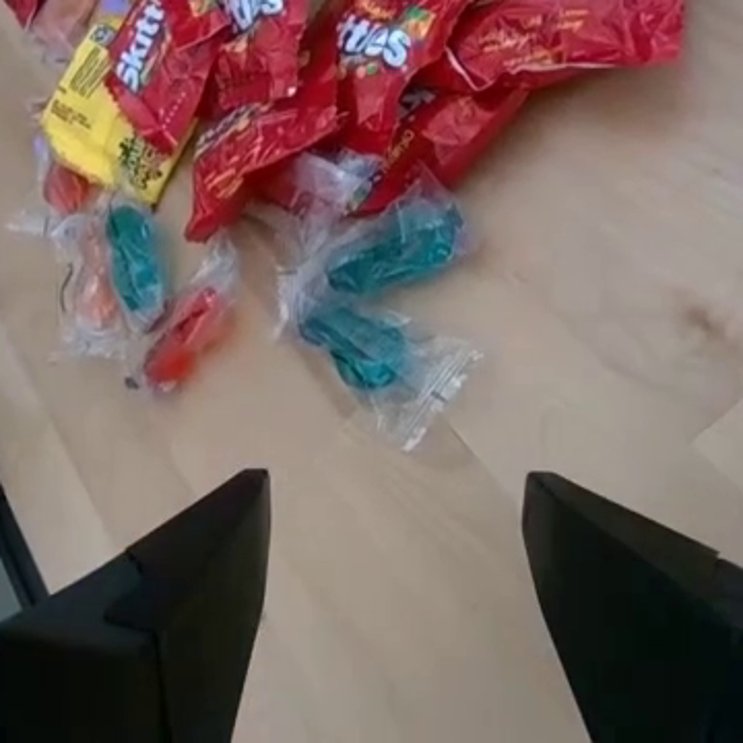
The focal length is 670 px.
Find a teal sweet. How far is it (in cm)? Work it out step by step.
Position in the image: (139, 271)
Edge pixels: (121, 206), (152, 326)
Span in the image = √((152 − 121)² + (326 − 206)²) = 124 px
True span ≈ 5.3 cm
Distance = focal length × true span / span in the image = 670 × 5.3 / 124 = 28.6 cm
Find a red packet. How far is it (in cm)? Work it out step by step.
Position in the image: (529, 42)
Edge pixels: (450, 45), (680, 45)
Span in the image = 680 − 450 = 230 px
True span ≈ 6.6 cm
Distance = focal length × true span / span in the image = 670 × 6.6 / 230 = 19.2 cm
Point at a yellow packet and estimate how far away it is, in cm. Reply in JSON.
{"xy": [98, 145], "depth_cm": 29.8}
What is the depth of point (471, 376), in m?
0.213
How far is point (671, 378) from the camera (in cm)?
18.5
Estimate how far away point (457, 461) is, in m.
0.211
